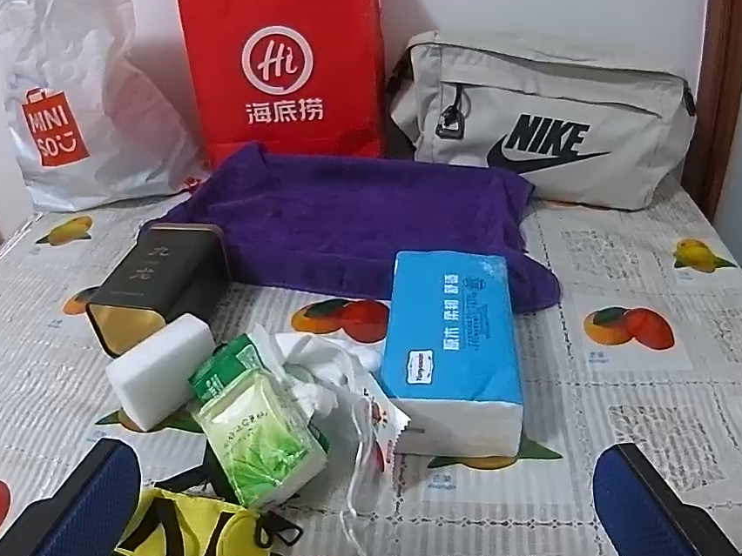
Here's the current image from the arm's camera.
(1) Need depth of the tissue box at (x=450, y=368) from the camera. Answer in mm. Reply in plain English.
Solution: It's about 321 mm away.
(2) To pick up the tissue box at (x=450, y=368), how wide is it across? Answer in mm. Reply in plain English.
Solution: 84 mm or so.
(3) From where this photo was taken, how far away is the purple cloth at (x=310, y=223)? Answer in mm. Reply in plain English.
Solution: That's 572 mm.
